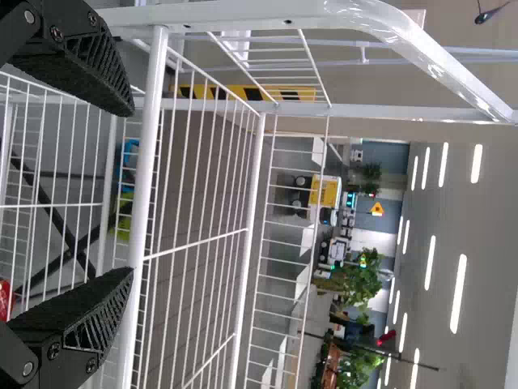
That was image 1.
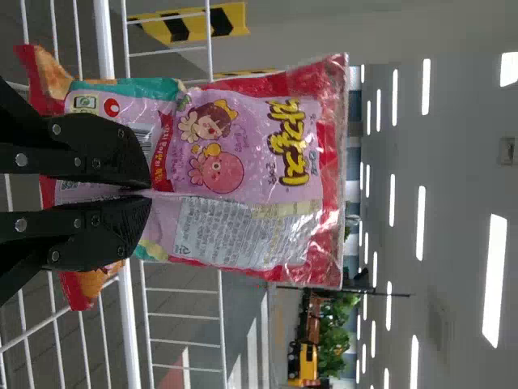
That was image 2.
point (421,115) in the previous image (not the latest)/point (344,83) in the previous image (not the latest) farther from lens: point (344,83) in the previous image (not the latest)
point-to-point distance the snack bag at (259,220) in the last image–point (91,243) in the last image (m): 0.10
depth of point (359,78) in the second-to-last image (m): 1.41
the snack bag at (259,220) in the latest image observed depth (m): 0.21
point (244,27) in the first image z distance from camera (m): 0.22
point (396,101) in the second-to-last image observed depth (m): 1.35
